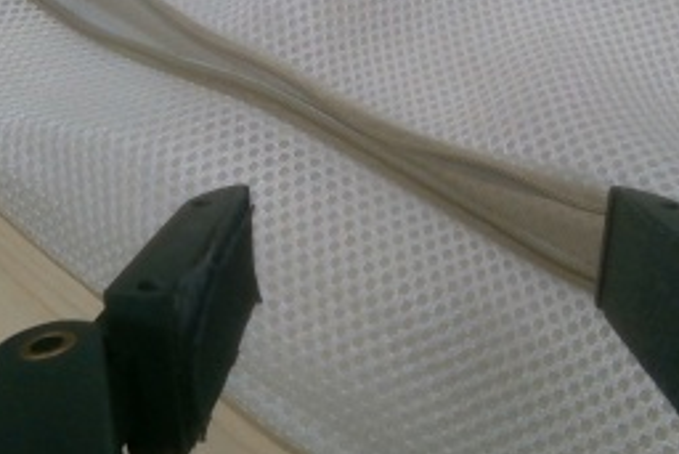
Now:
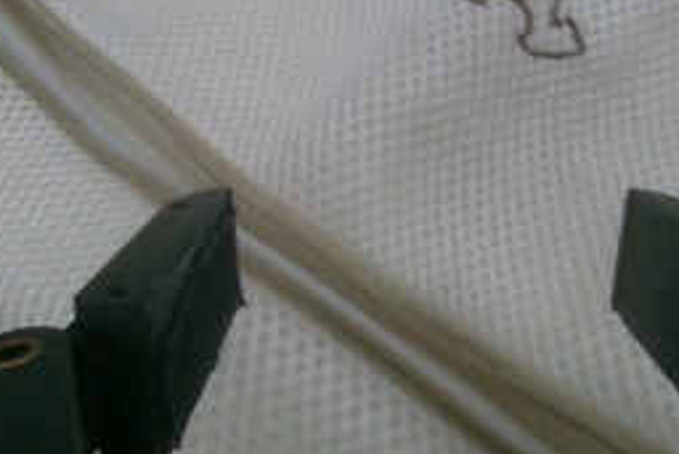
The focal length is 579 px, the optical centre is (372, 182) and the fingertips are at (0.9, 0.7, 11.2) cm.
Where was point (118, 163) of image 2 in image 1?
[112, 39]
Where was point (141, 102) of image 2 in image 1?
out of view
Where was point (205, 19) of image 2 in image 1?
out of view
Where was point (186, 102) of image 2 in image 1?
out of view
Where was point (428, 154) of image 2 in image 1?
[369, 4]
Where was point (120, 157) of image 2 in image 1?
[114, 36]
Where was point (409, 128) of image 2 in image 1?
out of view
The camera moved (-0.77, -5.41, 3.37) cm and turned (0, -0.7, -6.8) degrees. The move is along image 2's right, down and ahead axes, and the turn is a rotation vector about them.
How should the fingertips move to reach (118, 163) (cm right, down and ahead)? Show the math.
In image 1: (112, 39)
Lens distortion: small
With the camera's turn undone = (112, 39) rotated by (0, 0.7, 6.8) degrees = (139, 11)
Parallax in y = 11 − 163 = -152 px
Pixels from centre = 11 − 182 = -171 px
Depth = (focal length × move down − pixels from centre × move ahead) ÷ parallax = (579 × (-5.41) − (-171) × 3.37) ÷ (-152) = (-3132.39 − (-576.27)) ÷ (-152) = -2556.12 ÷ (-152) = 16.8 cm
Right of the camera = (x − centre x) × depth ÷ focal length = (118 − 372) × 16.8 ÷ 579 = -7.4 cm
Down from the camera = (y − centre y) × depth ÷ focal length = (163 − 182) × 16.8 ÷ 579 = -0.6 cm
From the fingertips = (right, down, depth) − fingertips = (-7.4, -0.6, 16.8) − (0.9, 0.7, 11.2) = (-8.3, -1.3, 5.6) cm
Would closing now pinch that exact spot? no
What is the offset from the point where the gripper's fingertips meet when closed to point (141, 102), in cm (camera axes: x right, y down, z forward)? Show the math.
In image 1: out of view, so can't triangulate
Depth ≈ 16.6 cm
Right of the camera = (x − centre x) × depth ÷ focal length = (141 − 372) × 16.6 ÷ 579 = -6.6 cm
Down from the camera = (y − centre y) × depth ÷ focal length = (102 − 182) × 16.6 ÷ 579 = -2.3 cm
From the fingertips = (right, down, depth) − fingertips = (-6.6, -2.3, 16.6) − (0.9, 0.7, 11.2) = (-7.5, -3.0, 5.4) cm
Would closing now pinch that exact spot? no
